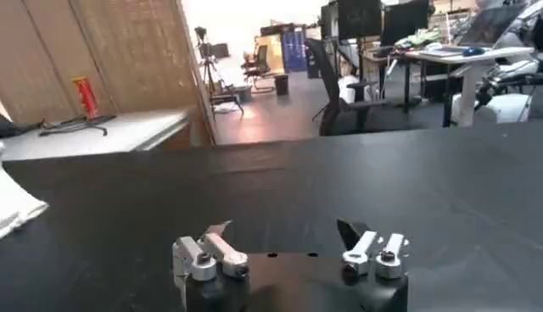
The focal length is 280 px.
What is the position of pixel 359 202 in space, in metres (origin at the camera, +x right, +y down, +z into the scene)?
(0.126, 0.062, 0.405)

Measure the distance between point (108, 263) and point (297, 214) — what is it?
26.4cm

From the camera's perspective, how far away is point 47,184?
0.665m

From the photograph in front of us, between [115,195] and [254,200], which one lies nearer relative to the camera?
[254,200]

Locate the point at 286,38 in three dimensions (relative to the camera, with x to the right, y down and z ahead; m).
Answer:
(0.286, -2.713, 6.173)

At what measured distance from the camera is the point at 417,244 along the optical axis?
311 millimetres

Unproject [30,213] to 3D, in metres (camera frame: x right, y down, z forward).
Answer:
(-0.466, 0.102, 0.524)

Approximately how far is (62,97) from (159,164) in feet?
5.531

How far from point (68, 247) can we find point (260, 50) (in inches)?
246.12

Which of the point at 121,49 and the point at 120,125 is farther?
the point at 121,49

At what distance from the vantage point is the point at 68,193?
0.595 metres

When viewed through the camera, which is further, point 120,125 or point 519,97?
point 519,97

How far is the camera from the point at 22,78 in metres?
1.858

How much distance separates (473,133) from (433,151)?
12.4cm

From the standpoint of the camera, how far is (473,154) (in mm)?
481

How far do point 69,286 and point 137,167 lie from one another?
38.7 cm

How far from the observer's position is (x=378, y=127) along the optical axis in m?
1.609

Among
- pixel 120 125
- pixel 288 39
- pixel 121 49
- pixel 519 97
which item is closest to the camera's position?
pixel 120 125

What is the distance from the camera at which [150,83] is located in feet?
4.883

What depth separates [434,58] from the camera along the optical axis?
4.852 feet

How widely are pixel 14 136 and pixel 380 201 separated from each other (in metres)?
1.824

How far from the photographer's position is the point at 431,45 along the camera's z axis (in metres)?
1.866

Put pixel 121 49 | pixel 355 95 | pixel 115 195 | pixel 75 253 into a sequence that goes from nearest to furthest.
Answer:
pixel 75 253
pixel 115 195
pixel 121 49
pixel 355 95
